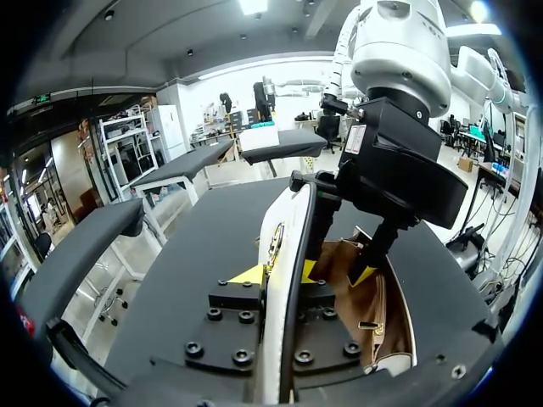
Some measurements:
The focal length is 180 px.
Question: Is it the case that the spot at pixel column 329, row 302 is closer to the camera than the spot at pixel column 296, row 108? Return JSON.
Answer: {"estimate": true}

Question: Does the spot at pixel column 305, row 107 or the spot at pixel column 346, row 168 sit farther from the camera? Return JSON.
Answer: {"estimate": "spot at pixel column 305, row 107"}

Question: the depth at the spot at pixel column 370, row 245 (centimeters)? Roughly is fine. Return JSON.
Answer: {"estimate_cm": 17}

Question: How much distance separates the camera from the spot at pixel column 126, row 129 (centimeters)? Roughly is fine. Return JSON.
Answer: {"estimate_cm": 244}

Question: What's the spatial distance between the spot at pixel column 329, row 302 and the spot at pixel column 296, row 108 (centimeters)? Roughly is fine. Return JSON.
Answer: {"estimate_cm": 510}

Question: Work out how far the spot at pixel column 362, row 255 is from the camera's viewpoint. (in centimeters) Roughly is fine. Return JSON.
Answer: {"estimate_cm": 18}

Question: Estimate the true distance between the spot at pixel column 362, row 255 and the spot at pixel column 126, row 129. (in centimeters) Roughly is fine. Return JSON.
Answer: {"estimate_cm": 398}

